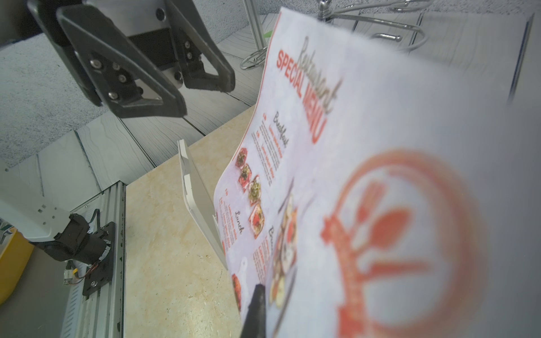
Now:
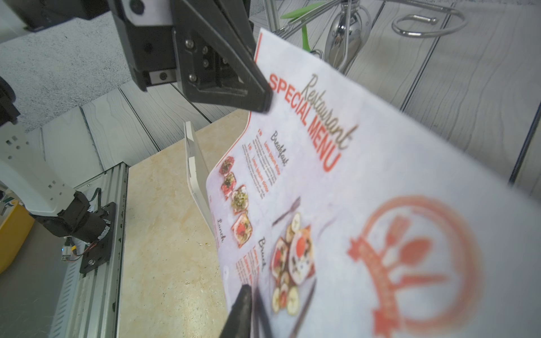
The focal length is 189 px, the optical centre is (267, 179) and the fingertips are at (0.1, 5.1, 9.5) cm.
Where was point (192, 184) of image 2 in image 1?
[188, 200]
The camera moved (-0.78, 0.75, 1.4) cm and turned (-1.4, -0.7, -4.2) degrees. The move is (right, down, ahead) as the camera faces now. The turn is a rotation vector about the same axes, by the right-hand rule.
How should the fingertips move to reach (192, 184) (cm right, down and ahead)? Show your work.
Same point in image 1: (188, 200)
Lens distortion: small
Corrected for the turn = (188, 200) rotated by (1.4, 0.7, 4.2) degrees = (190, 190)
Shift in y = 190 - 184 = 6 px, too small to triangulate
Estimated depth ≈ 23.9 cm
Right of the camera = (x - centre x) · depth / focal length = (192 - 267) · 23.9 / 189 = -9.5 cm
Down from the camera = (y - centre y) · depth / focal length = (184 - 179) · 23.9 / 189 = 0.6 cm
Offset = (right, down, depth) - fingertips = (-9.5, 0.6, 23.9) - (0.1, 5.1, 9.5) = (-9.6, -4.5, 14.4) cm
Between the fingers? no
